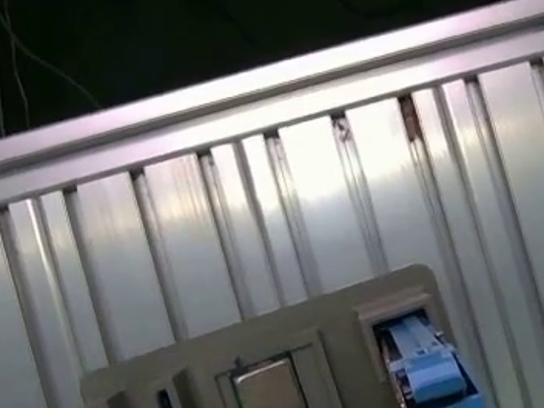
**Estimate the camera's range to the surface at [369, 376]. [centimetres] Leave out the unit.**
33

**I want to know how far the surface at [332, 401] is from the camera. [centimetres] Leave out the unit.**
33

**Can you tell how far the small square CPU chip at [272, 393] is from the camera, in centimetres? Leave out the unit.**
33

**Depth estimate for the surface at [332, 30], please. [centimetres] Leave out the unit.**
119

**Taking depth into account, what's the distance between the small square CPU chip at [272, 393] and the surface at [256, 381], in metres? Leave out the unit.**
0.01

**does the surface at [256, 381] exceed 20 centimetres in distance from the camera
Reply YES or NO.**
YES.

